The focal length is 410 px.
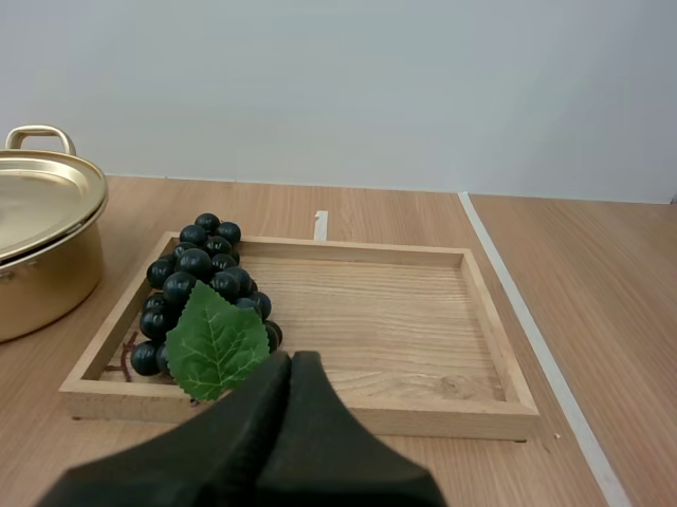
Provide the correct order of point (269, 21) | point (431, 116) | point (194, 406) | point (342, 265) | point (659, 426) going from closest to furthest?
point (194, 406)
point (659, 426)
point (342, 265)
point (269, 21)
point (431, 116)

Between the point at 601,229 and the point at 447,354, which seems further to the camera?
the point at 601,229

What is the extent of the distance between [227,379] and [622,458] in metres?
0.23

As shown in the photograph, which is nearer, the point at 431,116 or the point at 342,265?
the point at 342,265

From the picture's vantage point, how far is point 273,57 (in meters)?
0.40

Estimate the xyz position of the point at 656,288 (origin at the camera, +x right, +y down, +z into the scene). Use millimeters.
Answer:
(279, 28, 359)

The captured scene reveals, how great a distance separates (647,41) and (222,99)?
42.5 centimetres

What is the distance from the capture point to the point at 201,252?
0.26m

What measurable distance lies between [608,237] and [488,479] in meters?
0.32

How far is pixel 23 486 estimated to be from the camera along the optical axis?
20.3 centimetres

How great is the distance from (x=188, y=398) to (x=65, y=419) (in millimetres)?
79

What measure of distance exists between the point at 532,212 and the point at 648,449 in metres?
0.28

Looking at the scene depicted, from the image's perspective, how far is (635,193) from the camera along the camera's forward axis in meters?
0.49

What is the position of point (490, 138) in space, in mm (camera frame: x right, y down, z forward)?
(165, -132, 452)

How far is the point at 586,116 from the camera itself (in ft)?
1.43

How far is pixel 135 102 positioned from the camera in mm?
431

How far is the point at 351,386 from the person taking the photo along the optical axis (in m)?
0.25

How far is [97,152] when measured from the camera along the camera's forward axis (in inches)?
18.31

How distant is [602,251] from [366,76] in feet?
0.96

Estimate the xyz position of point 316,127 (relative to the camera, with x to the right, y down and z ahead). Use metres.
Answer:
(-0.027, -0.142, 0.446)

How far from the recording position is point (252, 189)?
1.545 feet

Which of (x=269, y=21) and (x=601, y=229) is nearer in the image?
(x=269, y=21)

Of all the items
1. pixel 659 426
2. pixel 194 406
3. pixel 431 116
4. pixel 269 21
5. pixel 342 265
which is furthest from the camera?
pixel 431 116
